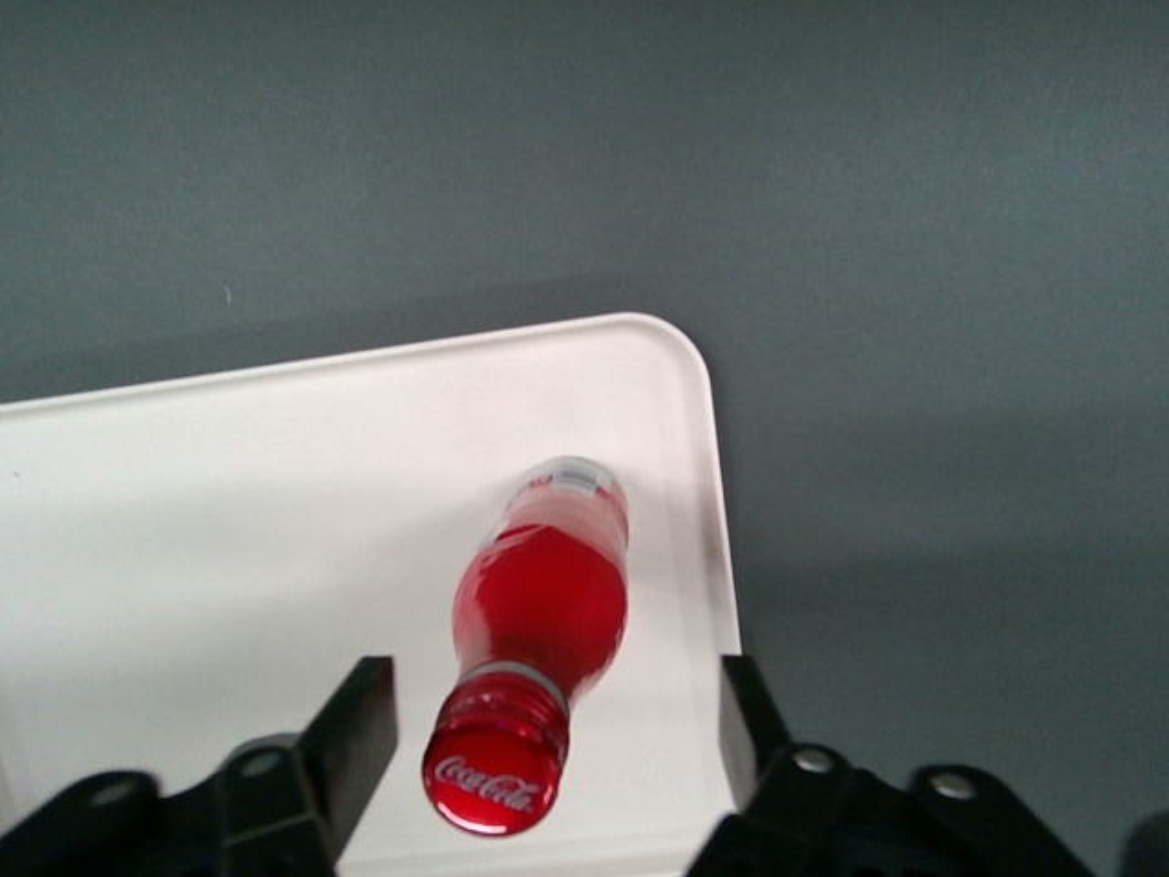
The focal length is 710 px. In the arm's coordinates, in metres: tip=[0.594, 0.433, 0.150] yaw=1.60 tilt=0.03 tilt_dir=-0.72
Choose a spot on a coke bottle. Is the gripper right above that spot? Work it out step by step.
Coke bottle: pixel (539, 620)
Going straight down, the gripper lands at: (549, 680)
Error right in the picture ≈ -0.004 m
Error up in the picture ≈ 0.006 m
Picture right, in the arm's axes = (cos(yaw), sin(yaw)) = (cos(1.60), sin(1.60)) = (-0.029, 1.000)
Picture up, in the arm's axes = (-sin(yaw), cos(yaw)) = (-1.000, -0.029)
Move = error right * picture right + error up * picture up = -0.004 * (-0.029, 1.000) + 0.006 * (-1.000, -0.029) = (-0.006, -0.004) m
New position = tip + move = (0.594, 0.433) + (-0.006, -0.004) = (0.588, 0.429) m
Distance to move = sqrt((-0.006)^2 + (-0.004)^2) = 0.007 m
Lined up (within 0.02 m)? 0.007 < 0.02, so yes
